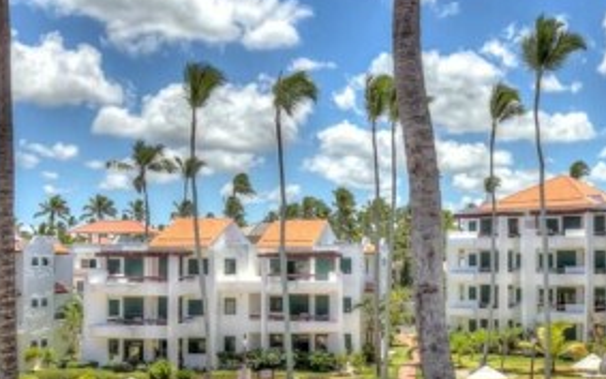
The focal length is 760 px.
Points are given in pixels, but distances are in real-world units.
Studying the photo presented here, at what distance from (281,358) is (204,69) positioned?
21799 millimetres

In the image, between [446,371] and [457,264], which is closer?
[446,371]

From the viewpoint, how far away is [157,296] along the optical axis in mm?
53030

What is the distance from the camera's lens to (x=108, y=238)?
2796 inches

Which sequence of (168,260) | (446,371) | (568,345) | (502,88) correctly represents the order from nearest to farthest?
(446,371)
(502,88)
(568,345)
(168,260)

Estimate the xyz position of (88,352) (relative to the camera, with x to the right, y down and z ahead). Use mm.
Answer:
(-13856, 10941, 53424)

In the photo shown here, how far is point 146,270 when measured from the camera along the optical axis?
53.4m

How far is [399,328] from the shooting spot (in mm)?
76177

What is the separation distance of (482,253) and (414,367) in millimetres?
14273

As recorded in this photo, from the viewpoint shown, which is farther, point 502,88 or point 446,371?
point 502,88

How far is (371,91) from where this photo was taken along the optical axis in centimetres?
3762

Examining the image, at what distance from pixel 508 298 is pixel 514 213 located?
6.88m

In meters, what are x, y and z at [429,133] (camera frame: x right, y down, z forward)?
(0.83, -0.36, 4.90)

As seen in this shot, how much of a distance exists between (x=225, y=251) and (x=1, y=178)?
42.8 m

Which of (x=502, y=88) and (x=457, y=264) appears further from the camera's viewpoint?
(x=457, y=264)

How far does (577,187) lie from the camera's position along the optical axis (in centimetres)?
5860

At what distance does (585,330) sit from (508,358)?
636 cm

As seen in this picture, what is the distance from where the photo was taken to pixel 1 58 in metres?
12.2

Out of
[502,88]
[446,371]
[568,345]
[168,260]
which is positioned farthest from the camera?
[168,260]

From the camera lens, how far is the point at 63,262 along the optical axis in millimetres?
65690

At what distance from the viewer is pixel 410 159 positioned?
4.82 metres

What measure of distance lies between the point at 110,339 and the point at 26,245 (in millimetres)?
11099

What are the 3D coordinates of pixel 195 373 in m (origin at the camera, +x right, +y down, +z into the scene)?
(-6.08, 10.88, 45.90)
